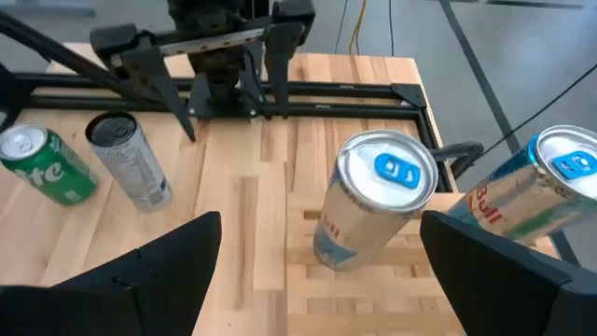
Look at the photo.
If I tell someone standing where the camera is to look left of the blue-topped can located at 535,196 to find the silver can located at 115,135, is that correct advice? Format: JSON
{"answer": "yes"}

When the silver can located at 115,135 is pulled away from the blue-topped can located at 535,196, which side of the silver can located at 115,135 goes last, left or right? Format: JSON
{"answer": "right"}

Switching sharp focus from the blue-topped can located at 535,196 to the silver can located at 115,135, should the focus distance move nearer or farther? Format: JSON
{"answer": "farther"}

A rangefinder aimed at the silver can located at 115,135 accidentally measured the blue-topped can located at 535,196 instead. Is the resulting reading for the silver can located at 115,135 too high or too low? Format: JSON
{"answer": "too low"}

